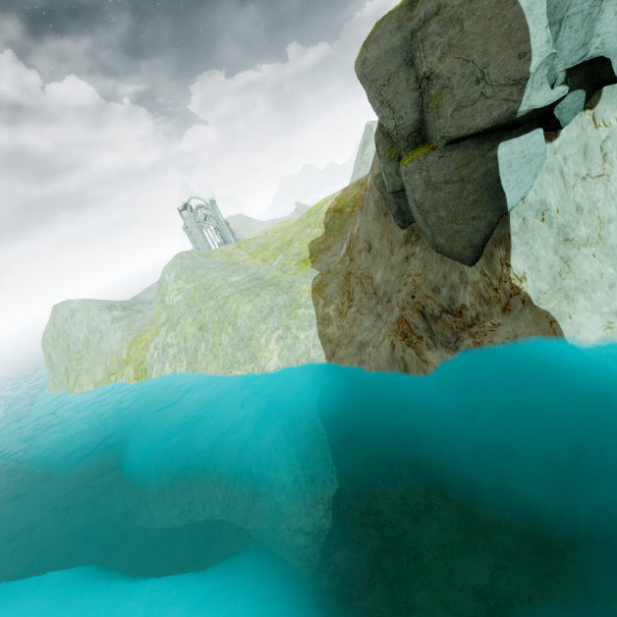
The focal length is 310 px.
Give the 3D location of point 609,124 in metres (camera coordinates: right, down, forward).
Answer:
(10.60, -6.50, 11.06)

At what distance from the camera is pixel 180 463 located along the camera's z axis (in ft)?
68.8

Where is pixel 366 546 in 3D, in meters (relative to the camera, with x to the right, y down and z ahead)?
(2.50, 10.19, 13.54)

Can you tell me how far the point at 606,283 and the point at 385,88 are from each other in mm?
11283

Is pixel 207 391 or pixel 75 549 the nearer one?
pixel 207 391

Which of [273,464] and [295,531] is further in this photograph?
[273,464]

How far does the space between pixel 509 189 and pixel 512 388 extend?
7913 millimetres

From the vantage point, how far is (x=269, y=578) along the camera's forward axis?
1193cm

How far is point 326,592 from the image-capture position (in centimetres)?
1180

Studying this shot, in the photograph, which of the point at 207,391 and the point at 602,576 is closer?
the point at 602,576

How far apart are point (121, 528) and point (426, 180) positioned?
31.0m

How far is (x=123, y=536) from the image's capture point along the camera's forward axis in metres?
23.6

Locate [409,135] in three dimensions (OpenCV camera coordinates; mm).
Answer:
(4144, -7160, 12926)

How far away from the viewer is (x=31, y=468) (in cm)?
3137

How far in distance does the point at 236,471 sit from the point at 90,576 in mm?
7550

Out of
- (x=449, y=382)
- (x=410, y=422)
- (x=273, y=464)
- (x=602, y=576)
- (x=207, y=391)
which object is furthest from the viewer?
(x=207, y=391)

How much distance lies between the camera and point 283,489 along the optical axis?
53.4 feet

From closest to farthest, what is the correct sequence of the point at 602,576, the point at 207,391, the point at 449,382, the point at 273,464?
the point at 602,576, the point at 449,382, the point at 273,464, the point at 207,391

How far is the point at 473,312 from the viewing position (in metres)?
14.2

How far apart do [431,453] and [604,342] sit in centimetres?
766

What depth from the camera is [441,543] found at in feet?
40.6

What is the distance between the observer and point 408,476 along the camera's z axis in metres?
14.3

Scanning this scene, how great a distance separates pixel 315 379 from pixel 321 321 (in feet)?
11.7
